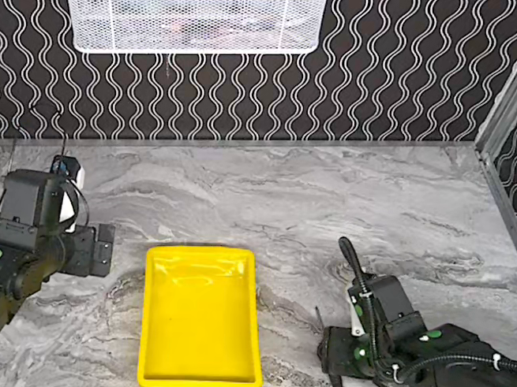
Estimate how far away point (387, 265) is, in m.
1.048
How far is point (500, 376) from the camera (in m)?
0.565
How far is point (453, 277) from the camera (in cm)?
103.5
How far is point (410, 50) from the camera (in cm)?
109.9
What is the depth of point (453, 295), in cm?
100.6
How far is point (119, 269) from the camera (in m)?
1.038
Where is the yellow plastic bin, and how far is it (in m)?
(200, 339), 0.957 m
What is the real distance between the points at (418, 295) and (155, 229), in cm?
47.5
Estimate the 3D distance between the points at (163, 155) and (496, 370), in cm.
77.1
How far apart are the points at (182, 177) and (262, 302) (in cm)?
31.0
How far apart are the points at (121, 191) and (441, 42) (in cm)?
66.0
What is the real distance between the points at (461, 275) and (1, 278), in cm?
82.4
